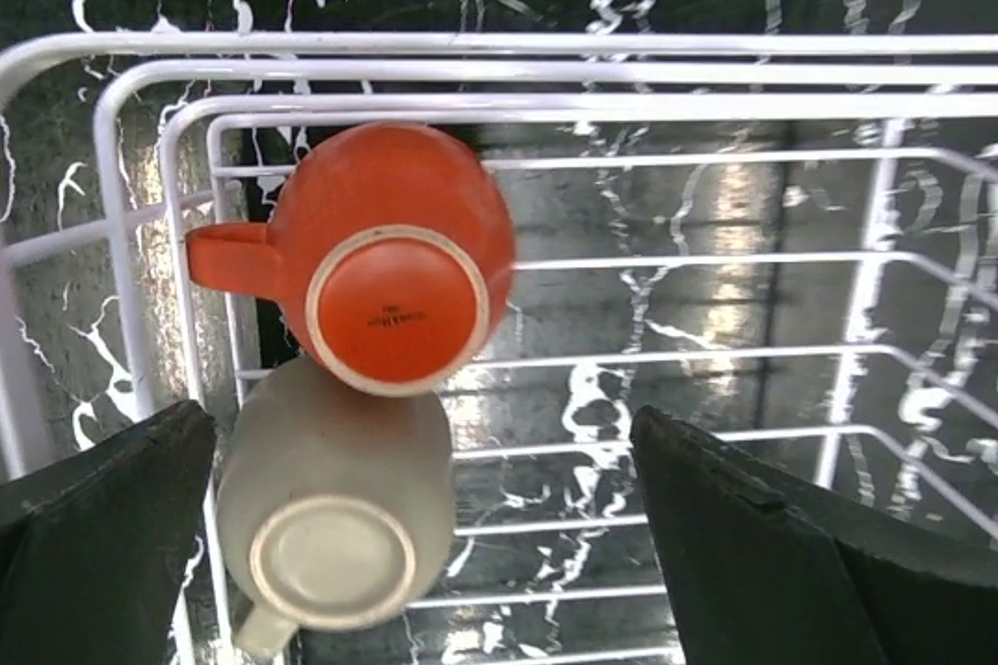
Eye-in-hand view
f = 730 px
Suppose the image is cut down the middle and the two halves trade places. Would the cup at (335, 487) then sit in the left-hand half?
no
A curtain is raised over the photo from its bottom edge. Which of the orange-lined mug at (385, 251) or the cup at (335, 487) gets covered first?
the cup
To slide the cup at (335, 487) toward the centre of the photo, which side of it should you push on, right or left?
left
